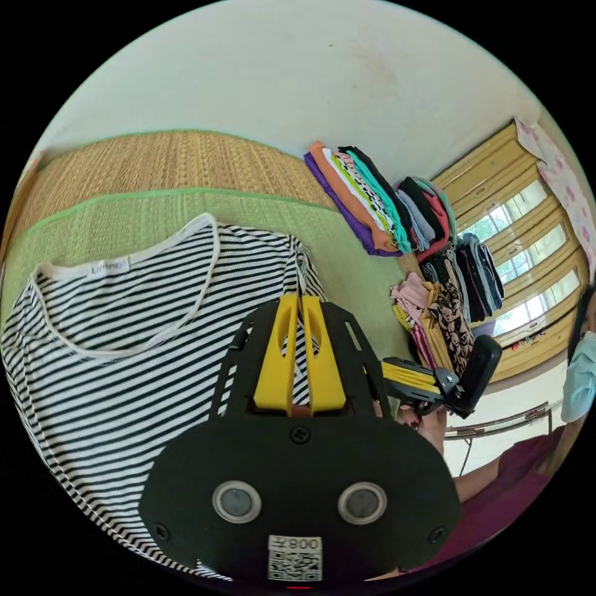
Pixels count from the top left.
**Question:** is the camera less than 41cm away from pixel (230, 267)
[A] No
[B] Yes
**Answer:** B

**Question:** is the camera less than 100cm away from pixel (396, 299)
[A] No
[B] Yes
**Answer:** B

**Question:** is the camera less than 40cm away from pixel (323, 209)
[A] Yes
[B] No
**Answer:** B

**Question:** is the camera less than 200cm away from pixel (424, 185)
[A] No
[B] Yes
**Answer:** B

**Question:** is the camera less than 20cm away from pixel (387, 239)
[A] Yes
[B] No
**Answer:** B

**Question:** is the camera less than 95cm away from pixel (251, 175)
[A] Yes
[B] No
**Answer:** A

